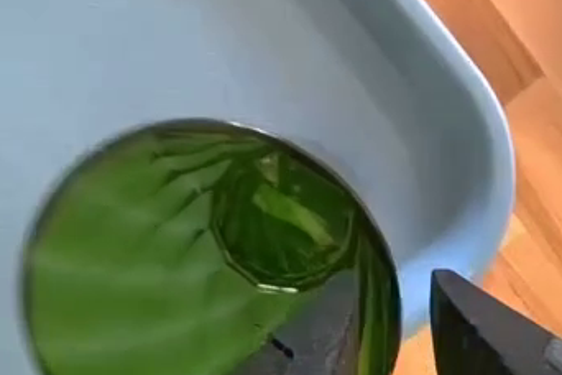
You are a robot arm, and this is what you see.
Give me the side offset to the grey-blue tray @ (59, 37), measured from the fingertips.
left by 0.135 m
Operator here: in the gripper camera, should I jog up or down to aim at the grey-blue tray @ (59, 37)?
up
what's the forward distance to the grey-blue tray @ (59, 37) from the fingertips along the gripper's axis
0.141 m
